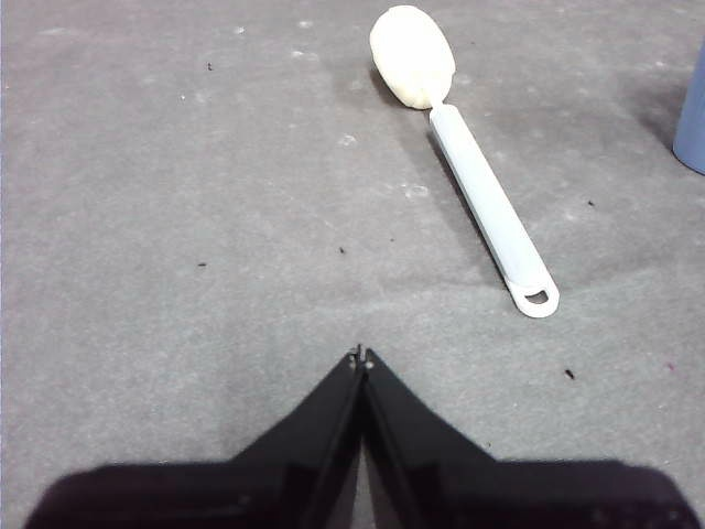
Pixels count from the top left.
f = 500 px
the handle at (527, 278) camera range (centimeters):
23.6
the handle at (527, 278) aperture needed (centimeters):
1.9
